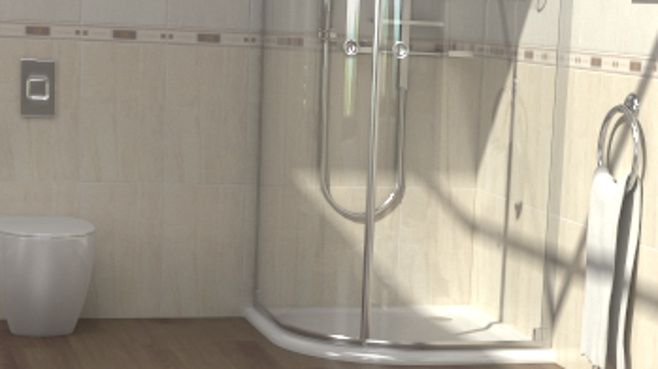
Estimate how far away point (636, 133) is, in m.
5.135
